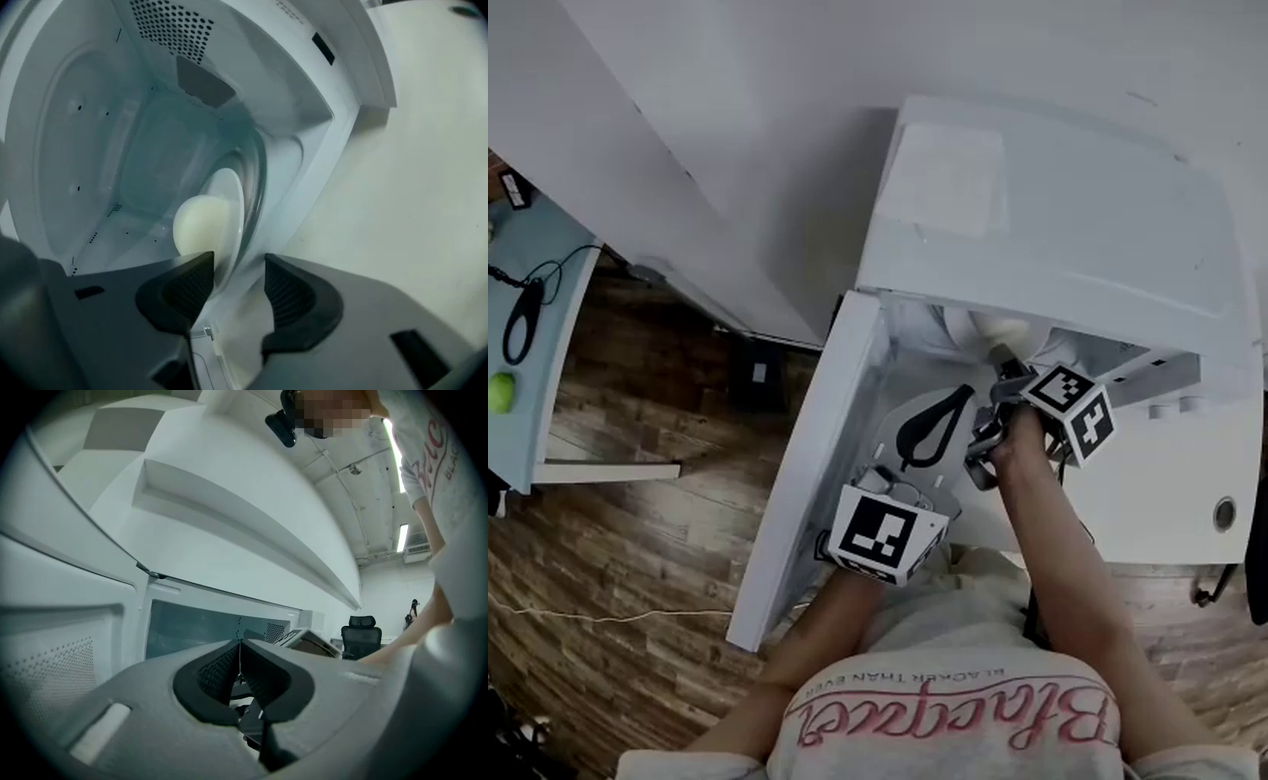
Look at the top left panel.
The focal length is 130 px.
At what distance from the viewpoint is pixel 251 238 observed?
10.6 centimetres

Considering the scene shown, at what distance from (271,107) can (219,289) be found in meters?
0.172

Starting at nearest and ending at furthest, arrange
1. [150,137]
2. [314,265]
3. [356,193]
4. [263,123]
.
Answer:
[314,265] < [356,193] < [263,123] < [150,137]

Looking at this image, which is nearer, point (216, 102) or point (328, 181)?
point (328, 181)

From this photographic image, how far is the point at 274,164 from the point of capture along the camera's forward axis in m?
0.113

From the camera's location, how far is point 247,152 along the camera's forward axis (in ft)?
0.492

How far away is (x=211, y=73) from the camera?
0.095 metres

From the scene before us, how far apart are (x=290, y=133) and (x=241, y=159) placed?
7.1 cm

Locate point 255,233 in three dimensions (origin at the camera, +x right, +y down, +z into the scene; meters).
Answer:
(0.010, 0.032, 0.106)

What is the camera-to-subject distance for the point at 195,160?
0.941ft

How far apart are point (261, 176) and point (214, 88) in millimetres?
116

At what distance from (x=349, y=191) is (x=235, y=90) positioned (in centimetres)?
14.5

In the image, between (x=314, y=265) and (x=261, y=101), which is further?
(x=261, y=101)

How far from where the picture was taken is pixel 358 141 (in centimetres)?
9.7

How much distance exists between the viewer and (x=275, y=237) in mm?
103

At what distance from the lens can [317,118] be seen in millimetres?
81

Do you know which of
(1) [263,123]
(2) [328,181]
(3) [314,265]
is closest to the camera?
(3) [314,265]

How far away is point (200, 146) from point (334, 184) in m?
0.267

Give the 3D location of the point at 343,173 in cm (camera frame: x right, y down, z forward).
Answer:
(9.4, -2.0, 10.5)

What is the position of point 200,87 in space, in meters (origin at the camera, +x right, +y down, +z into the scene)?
(-0.055, -0.136, 0.131)

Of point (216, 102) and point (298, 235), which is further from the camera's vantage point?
point (216, 102)

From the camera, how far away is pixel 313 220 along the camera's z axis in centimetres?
11.7

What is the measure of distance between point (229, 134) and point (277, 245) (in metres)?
0.196
